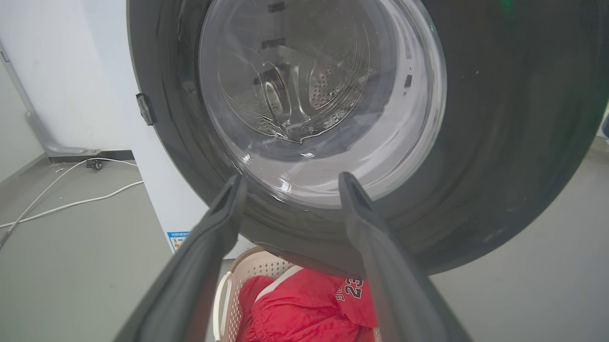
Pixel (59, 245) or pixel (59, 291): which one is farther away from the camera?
pixel (59, 245)
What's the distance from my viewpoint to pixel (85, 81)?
0.841 meters
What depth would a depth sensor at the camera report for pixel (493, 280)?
0.613 meters
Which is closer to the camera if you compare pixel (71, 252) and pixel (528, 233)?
pixel (71, 252)
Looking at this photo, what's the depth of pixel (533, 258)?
0.669 meters
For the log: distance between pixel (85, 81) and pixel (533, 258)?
1.625 meters
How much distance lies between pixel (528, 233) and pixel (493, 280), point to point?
0.290 meters
